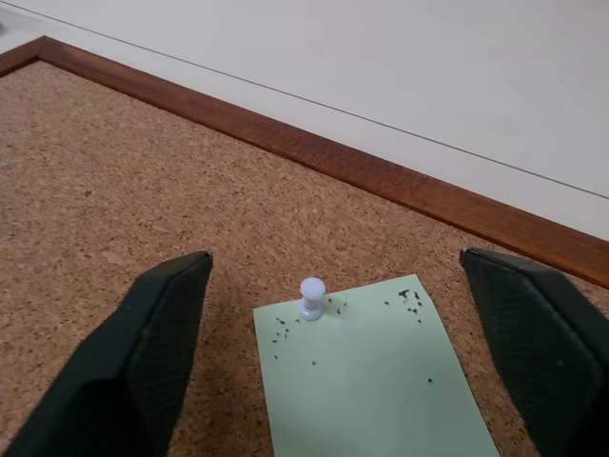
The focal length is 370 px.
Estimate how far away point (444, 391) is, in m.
0.10
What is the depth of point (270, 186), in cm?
14.5
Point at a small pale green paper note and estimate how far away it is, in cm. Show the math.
Position in the image: (370, 382)
Endpoints: (265, 393), (460, 364)
Size in pixels = sqrt((460 - 265)^2 + (393 - 364)^2) = 197 px
Actual size: about 5.3 cm
Depth = focal length * actual size / size in pixels = 370 * 5.3 / 197 = 10.0 cm
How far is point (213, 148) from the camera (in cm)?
16.0
